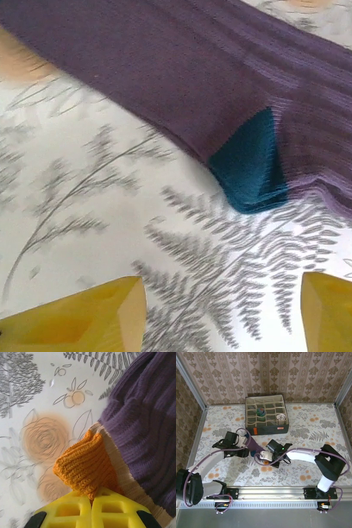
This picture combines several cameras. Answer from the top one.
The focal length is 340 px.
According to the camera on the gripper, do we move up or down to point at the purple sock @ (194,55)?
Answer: I'd say up.
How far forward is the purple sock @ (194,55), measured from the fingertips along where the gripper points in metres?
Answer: 0.106 m more.
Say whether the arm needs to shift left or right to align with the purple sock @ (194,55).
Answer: Left, that's it.
